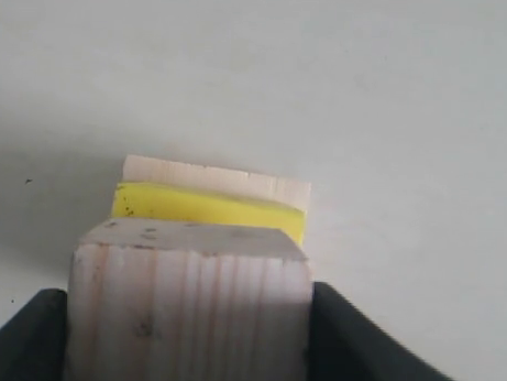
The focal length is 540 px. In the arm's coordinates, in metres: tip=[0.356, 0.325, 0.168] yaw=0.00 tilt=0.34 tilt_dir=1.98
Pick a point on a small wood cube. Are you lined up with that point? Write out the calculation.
Small wood cube: pixel (189, 312)
Going straight down, the gripper lands at: (183, 329)
Error right in the image ≈ 0.002 m
Error up in the image ≈ 0.008 m
Image right, in the arm's axes = (cos(yaw), sin(yaw)) = (cos(0.00), sin(0.00)) = (1.000, 0.000)
Image up, in the arm's axes = (-sin(yaw), cos(yaw)) = (0.000, 1.000)
Move = error right · image right + error up · image up = 0.002 · (1.000, 0.000) + 0.008 · (0.000, 1.000) = (0.002, 0.008) m
Target = tip + move = (0.356, 0.325) + (0.002, 0.008) = (0.358, 0.333) m
Distance to move = √(0.002² + 0.008²) = 0.008 m
Lined up (within 0.02 m)? 0.008 < 0.02, so yes
